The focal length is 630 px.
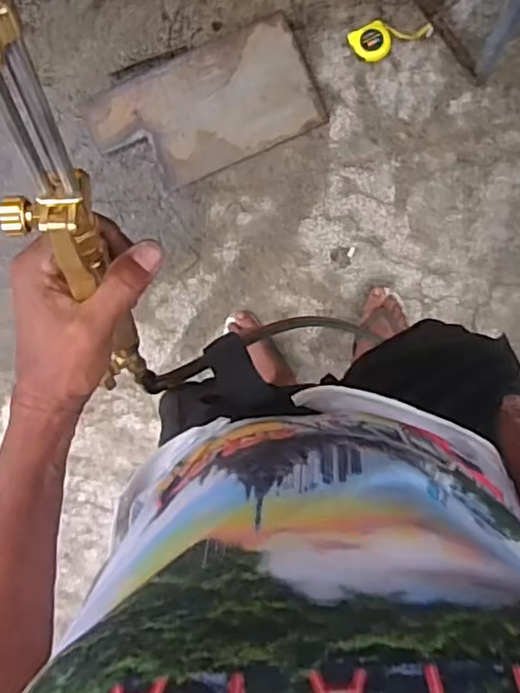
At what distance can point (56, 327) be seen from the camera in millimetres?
365

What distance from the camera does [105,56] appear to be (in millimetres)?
1313

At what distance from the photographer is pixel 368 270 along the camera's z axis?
4.451 feet

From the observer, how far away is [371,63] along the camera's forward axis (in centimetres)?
126.9

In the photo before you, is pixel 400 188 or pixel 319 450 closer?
pixel 319 450

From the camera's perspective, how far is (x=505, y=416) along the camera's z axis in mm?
586

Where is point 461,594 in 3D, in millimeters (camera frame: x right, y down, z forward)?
(81, 97, 274)

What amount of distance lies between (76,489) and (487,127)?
47.55 inches

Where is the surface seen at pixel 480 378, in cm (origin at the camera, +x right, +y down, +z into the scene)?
(21.2, 2.7, 62.2)

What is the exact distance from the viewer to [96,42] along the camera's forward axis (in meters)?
1.310

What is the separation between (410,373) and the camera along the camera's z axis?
59.9 centimetres

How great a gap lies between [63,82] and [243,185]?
0.463m

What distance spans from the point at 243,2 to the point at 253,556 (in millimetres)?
1285

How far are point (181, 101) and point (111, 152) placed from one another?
199 millimetres

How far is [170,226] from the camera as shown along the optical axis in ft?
4.548

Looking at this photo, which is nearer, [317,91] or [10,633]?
[10,633]

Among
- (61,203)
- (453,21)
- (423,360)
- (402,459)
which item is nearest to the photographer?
(61,203)

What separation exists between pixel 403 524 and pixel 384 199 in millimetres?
1107

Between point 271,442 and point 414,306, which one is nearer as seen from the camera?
point 271,442

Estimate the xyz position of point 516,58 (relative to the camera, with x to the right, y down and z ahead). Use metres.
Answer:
(0.531, -0.594, 1.231)

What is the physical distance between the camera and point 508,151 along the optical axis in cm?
128.6

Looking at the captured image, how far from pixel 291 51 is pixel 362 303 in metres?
0.560

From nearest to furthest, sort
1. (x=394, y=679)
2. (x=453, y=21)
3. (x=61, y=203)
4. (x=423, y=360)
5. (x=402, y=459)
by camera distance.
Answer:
(x=394, y=679)
(x=61, y=203)
(x=402, y=459)
(x=423, y=360)
(x=453, y=21)
